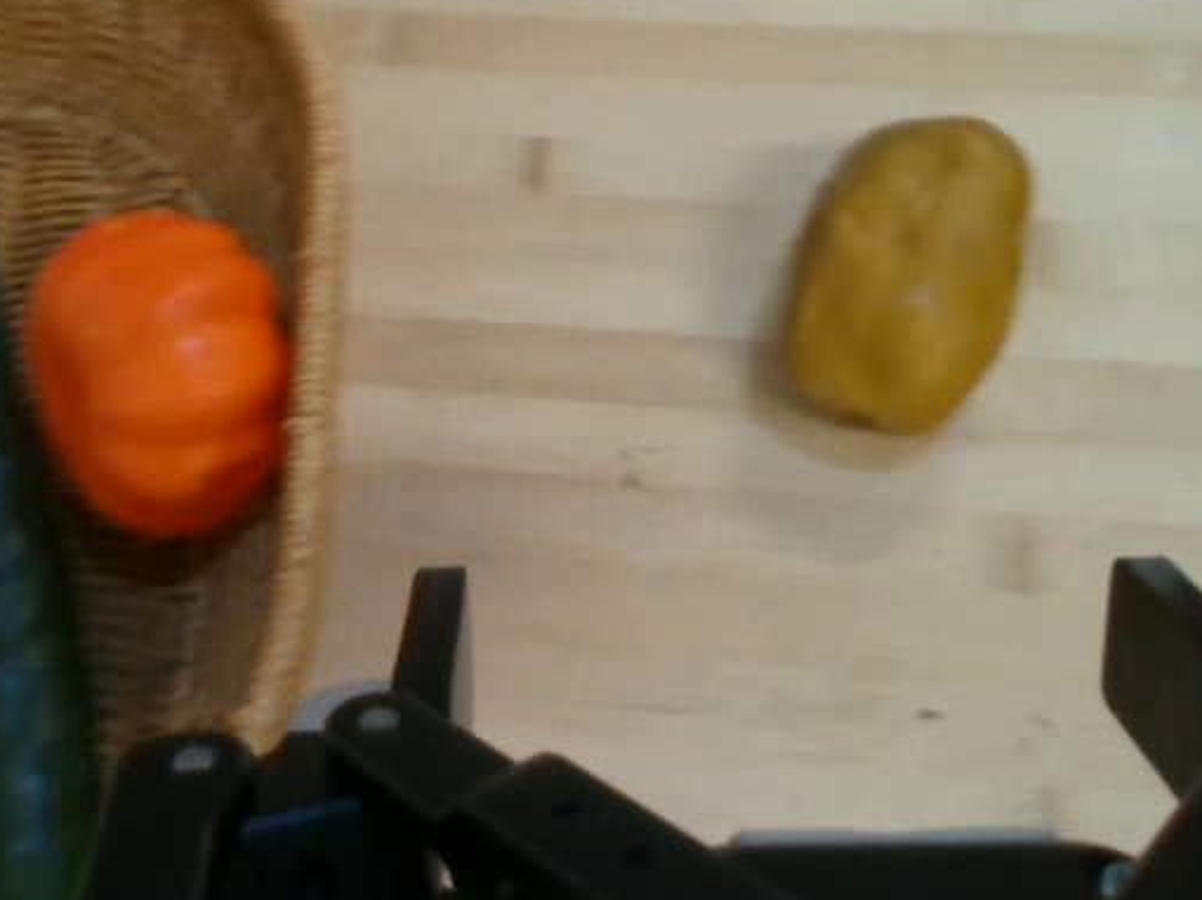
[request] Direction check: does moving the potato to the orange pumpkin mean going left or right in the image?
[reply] Left
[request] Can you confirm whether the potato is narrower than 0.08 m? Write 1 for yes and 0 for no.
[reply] 1
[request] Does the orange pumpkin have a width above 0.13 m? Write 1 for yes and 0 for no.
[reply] 0
